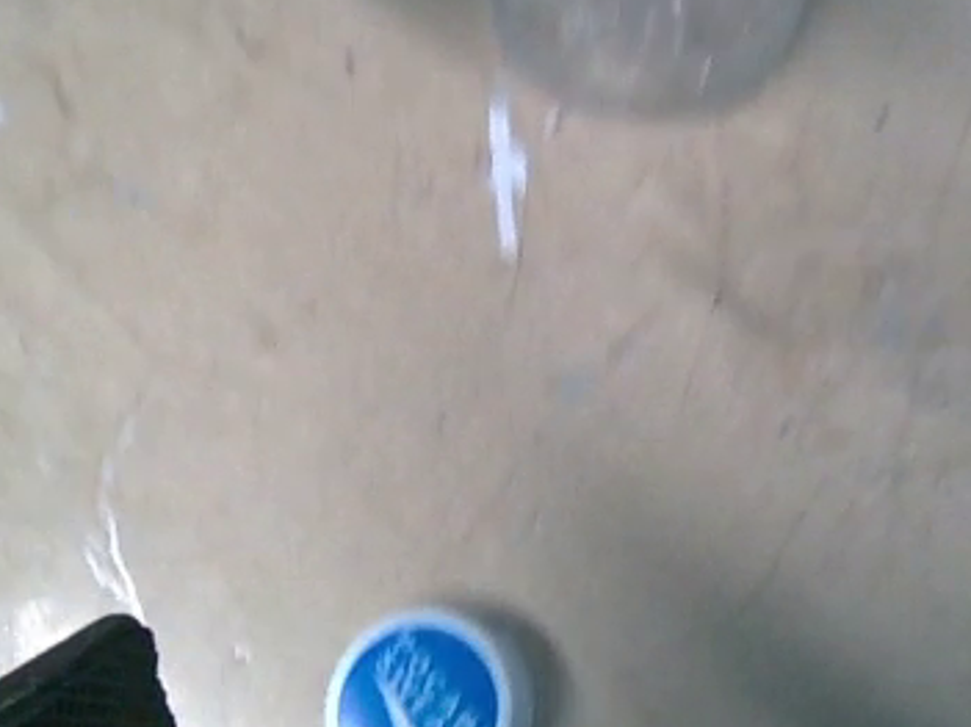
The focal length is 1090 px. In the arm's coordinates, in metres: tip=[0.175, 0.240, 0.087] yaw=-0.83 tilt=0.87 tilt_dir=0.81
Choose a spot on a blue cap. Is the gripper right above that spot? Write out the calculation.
Blue cap: at (427, 703)
Going straight down, the gripper lands at: (663, 703)
Gap right in the picture: about -0.035 m
Gap up in the picture: about -0.001 m
Picture right, in the arm's axes = (cos(yaw), sin(yaw)) = (cos(-0.83), sin(-0.83)) = (0.675, -0.738)
Picture up, in the arm's axes = (-sin(yaw), cos(yaw)) = (0.738, 0.675)
Move = gap right * picture right + gap up * picture up = -0.035 * (0.675, -0.738) + (-0.001) * (0.738, 0.675) = (-0.024, 0.025) m
Goal = tip + move = (0.175, 0.240) + (-0.024, 0.025) = (0.151, 0.265) m
Distance to move = sqrt((-0.024)^2 + 0.025^2) = 0.035 m
Lined up (within 0.02 m)? 0.035 >= 0.02, so no
